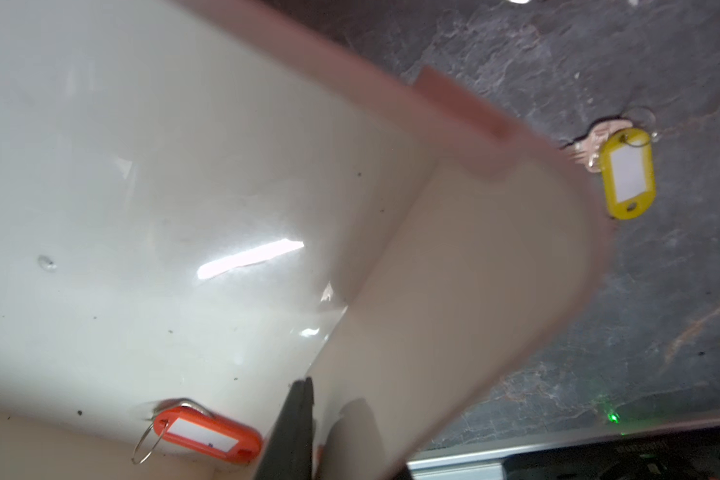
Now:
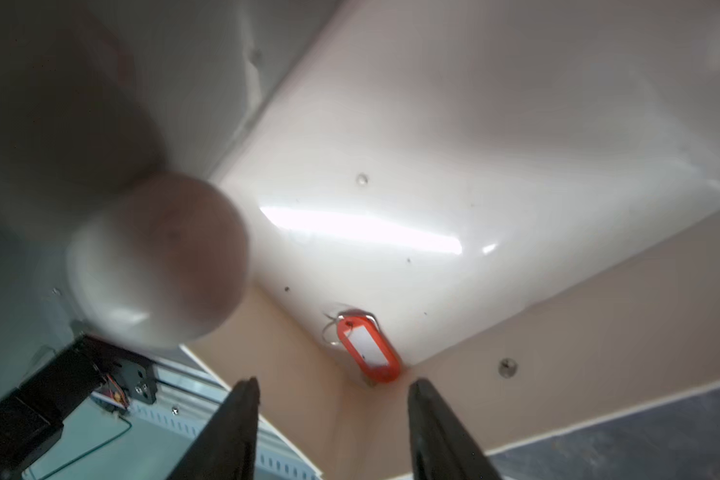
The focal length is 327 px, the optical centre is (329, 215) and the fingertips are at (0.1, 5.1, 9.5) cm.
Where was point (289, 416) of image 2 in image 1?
out of view
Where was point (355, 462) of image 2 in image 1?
out of view
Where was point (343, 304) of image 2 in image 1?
[150, 402]
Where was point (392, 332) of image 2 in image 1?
[222, 408]
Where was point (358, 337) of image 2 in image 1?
[186, 430]
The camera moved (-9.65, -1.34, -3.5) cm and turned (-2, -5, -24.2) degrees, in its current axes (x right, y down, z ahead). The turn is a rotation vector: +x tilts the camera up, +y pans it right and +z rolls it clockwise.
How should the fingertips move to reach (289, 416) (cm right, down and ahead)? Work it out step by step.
Same point in image 1: out of view, so can't triangulate
Estimated depth ≈ 17.0 cm
Right of the camera ≈ -2.1 cm
Down from the camera ≈ 9.8 cm
Offset = (right, down, depth) − fingertips = (-2.1, 9.8, 17.0) − (0.1, 5.1, 9.5) = (-2.2, 4.7, 7.5) cm
If I closed now, would that point be between the fingertips? no
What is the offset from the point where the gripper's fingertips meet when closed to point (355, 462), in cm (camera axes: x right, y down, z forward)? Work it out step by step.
Same point in image 1: out of view, so can't triangulate
Estimated depth ≈ 17.3 cm
Right of the camera ≈ 1.4 cm
Down from the camera ≈ 12.2 cm
Offset = (right, down, depth) − fingertips = (1.4, 12.2, 17.3) − (0.1, 5.1, 9.5) = (1.3, 7.1, 7.8) cm
If I closed now, would that point be between the fingertips? no
